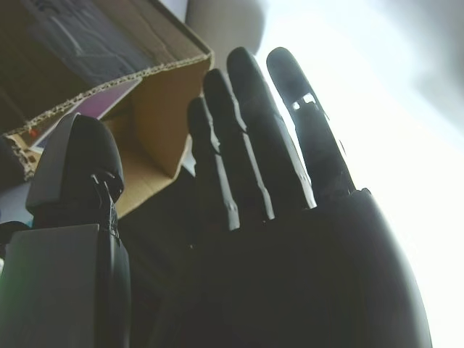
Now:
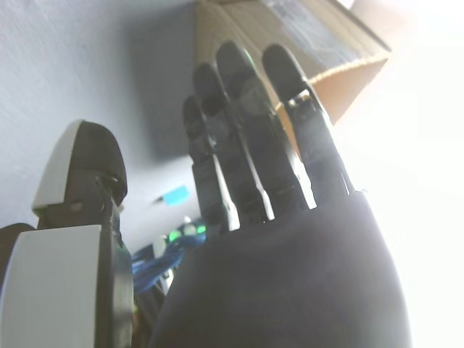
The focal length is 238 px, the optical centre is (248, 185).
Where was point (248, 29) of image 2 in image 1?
out of view
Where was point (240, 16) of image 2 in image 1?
out of view
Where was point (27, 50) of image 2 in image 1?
out of view
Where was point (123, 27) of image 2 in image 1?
out of view
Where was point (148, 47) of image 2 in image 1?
out of view
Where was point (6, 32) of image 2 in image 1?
out of view
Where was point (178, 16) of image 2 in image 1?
out of view
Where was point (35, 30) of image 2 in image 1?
out of view
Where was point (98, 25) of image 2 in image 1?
out of view
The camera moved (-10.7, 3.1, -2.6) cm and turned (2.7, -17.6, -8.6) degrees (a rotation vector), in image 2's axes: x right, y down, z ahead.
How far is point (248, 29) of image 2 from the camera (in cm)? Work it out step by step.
Same point in image 1: out of view, so can't triangulate
Estimated depth ≈ 21.5 cm
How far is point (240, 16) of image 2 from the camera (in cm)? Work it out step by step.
Same point in image 1: out of view, so can't triangulate
Estimated depth ≈ 22.3 cm
